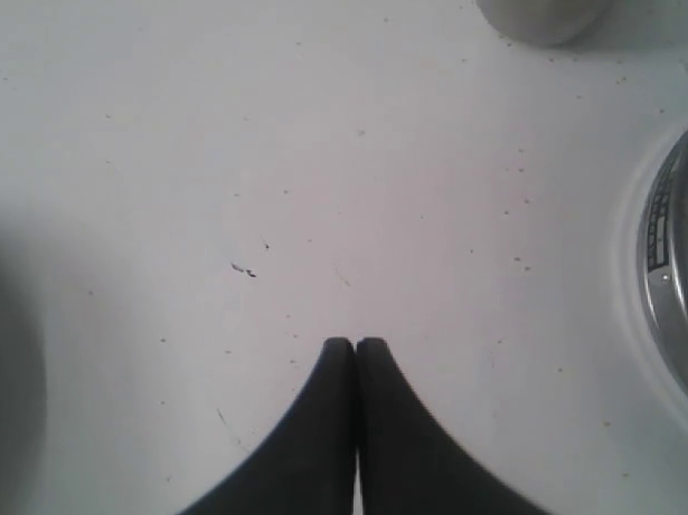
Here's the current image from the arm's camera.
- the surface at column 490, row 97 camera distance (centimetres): 29.0
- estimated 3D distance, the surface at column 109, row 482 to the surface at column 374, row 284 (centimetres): 15.4
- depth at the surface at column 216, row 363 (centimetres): 27.2
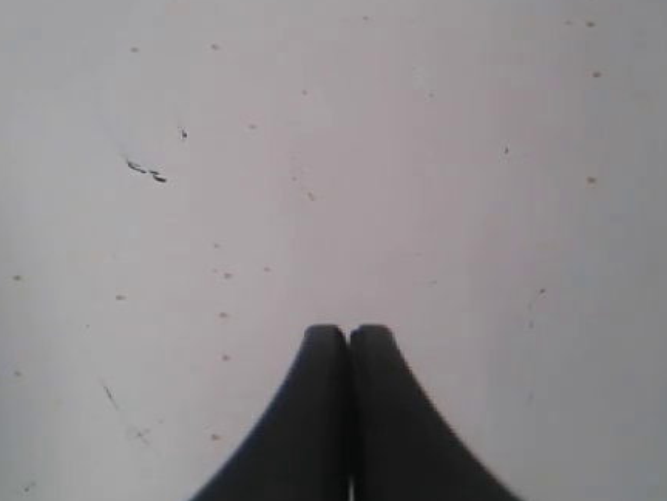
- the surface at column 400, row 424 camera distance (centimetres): 8.8
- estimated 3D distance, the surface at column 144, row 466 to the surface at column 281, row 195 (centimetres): 9.1
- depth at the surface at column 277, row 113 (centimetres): 24.2
